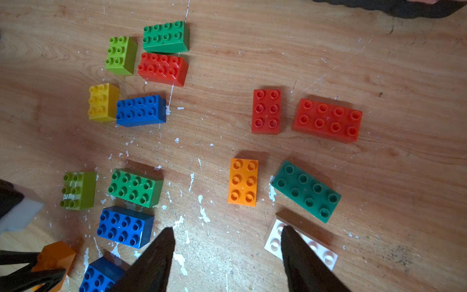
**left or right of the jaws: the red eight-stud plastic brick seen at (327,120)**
To grasp the red eight-stud plastic brick seen at (327,120), the jaws have to slide right.

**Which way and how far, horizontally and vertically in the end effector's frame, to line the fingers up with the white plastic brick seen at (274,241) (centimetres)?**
Aligning the claw with the white plastic brick seen at (274,241) in the tool frame takes 4.6 cm right and 7.2 cm down.

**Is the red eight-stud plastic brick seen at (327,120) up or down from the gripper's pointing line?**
In the tool frame, pointing straight at the red eight-stud plastic brick seen at (327,120) requires the gripper to move up.

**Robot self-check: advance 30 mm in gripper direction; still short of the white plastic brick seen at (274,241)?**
yep

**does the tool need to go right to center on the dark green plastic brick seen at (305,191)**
yep

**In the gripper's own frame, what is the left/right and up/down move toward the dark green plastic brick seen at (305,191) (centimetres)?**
The in-plane displacement from the gripper axis to the dark green plastic brick seen at (305,191) amounts to 7.9 cm right and 3.1 cm down.

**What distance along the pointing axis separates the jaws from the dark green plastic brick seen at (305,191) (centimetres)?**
Projected onto the approach axis, the distance from the fingertips to the dark green plastic brick seen at (305,191) comes to 7.0 cm.

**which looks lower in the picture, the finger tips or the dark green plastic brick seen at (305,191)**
In the picture, the finger tips appear lower than the dark green plastic brick seen at (305,191).

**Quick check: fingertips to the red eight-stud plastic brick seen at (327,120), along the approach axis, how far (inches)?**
Moving straight along its axis, the tool tip reaches the level of the red eight-stud plastic brick seen at (327,120) after 4.3 in.

